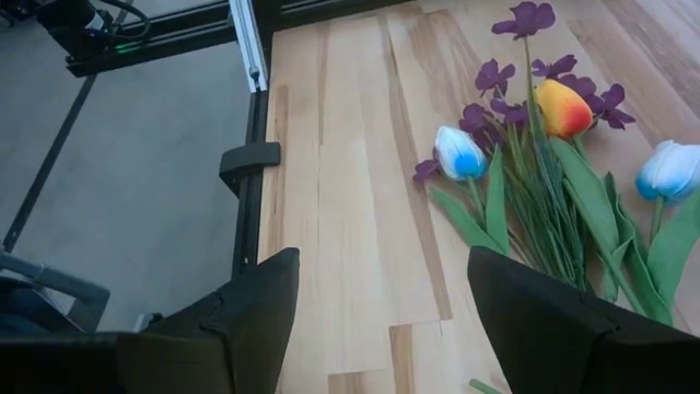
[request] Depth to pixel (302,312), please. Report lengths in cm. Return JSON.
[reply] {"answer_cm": 26}
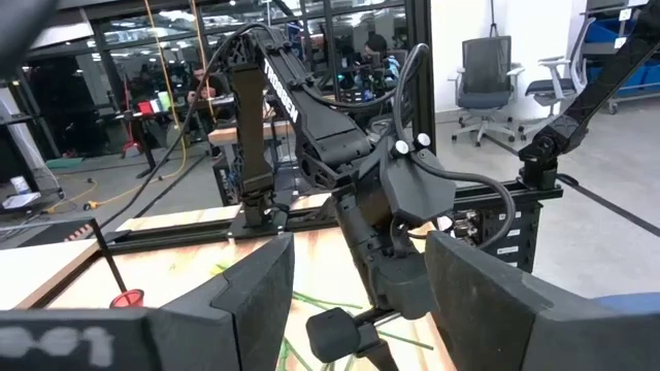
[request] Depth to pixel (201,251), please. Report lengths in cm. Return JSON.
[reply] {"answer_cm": 69}
